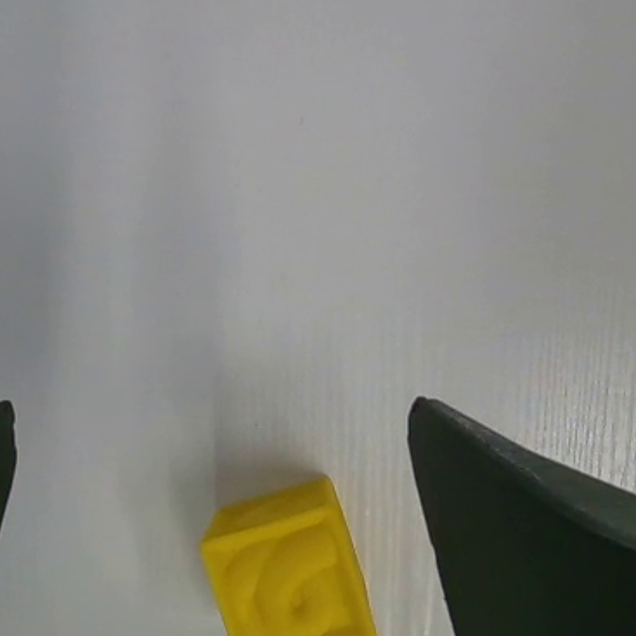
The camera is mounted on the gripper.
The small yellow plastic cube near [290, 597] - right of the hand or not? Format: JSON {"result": true}
